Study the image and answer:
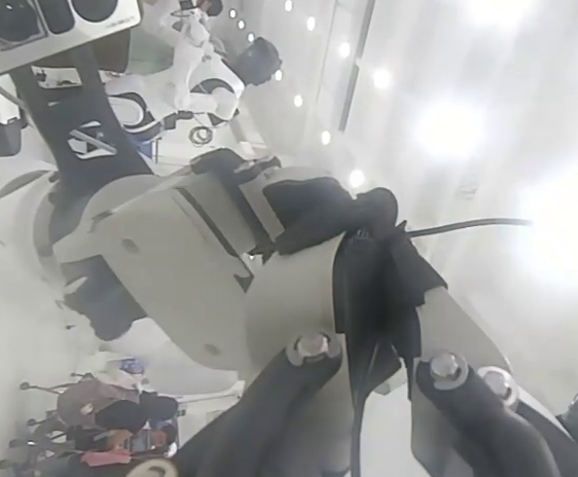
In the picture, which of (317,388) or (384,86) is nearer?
(317,388)

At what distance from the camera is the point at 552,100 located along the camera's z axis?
3474 millimetres

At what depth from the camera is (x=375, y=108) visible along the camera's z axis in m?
6.004

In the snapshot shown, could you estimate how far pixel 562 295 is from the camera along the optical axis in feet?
10.994

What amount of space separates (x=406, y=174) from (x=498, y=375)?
18.219ft

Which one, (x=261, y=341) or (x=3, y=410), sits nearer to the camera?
(x=261, y=341)

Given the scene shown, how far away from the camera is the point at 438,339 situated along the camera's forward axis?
9.7 centimetres

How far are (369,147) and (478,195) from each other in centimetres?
211.8

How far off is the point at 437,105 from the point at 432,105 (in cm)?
9.8

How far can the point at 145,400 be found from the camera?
149.20 inches

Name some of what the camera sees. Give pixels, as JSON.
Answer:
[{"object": "black zip tie", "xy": [359, 430]}]

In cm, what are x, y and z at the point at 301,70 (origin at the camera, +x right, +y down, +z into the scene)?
(30.9, -259.3, 726.8)

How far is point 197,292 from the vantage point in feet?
0.534

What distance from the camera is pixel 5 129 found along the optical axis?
7.404ft

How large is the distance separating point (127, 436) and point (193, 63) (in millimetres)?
2697

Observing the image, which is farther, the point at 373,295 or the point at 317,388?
the point at 373,295

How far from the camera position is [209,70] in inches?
94.05

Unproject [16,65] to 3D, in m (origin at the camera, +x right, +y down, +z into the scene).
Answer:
(-0.091, -0.061, 0.190)
